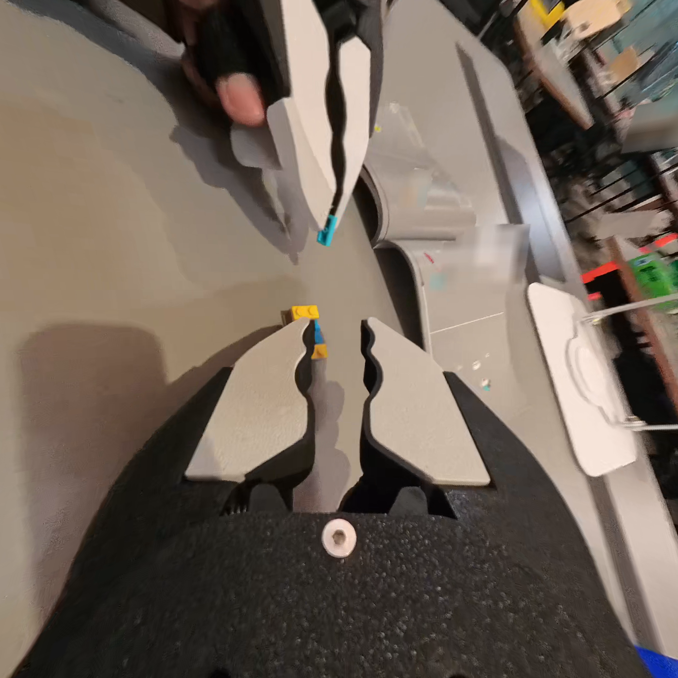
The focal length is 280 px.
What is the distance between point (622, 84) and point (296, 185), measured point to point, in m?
They're about 4.924 meters apart.
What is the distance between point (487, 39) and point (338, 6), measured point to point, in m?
They're about 2.254 meters apart.
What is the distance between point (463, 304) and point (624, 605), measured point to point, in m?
They're about 0.323 meters apart.
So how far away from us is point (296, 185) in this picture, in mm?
139 millimeters or so.
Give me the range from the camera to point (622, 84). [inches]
Its depth is about 118.6 inches.
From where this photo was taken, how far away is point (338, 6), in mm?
133 millimeters.
